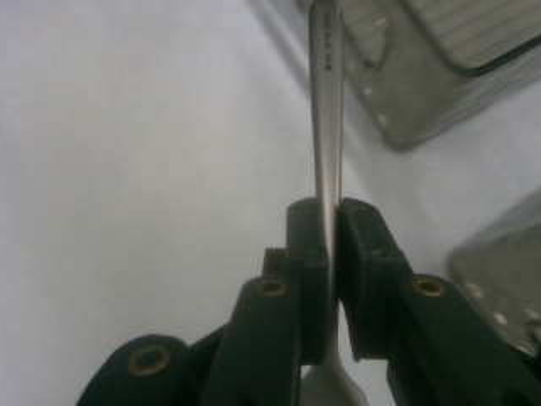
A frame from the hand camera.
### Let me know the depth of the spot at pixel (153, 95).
About 20.5 centimetres.

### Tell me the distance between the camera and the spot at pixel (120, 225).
18.9 centimetres, roughly.

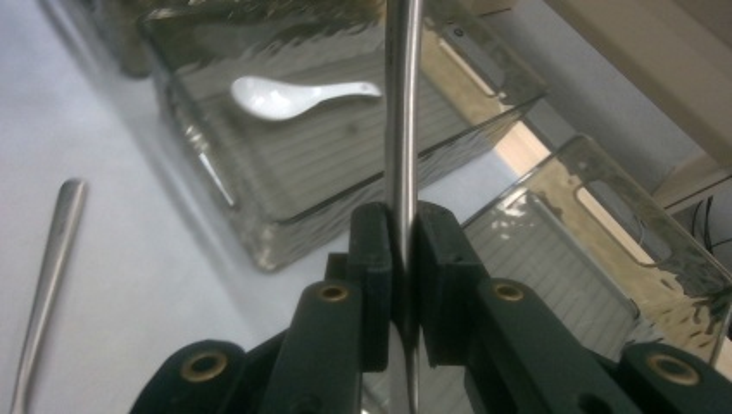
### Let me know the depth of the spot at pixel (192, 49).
About 24.6 centimetres.

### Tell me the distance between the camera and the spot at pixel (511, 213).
33.1 centimetres, roughly.

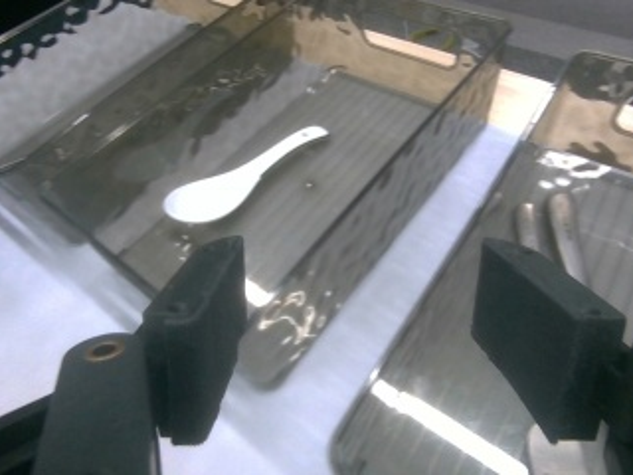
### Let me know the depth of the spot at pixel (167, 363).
About 6.6 centimetres.

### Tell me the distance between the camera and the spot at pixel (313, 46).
35.9 centimetres, roughly.

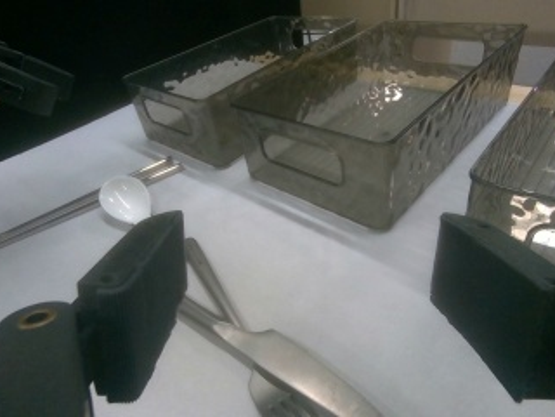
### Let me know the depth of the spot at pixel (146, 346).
About 7.3 centimetres.

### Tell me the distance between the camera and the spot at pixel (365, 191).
26.8 centimetres, roughly.

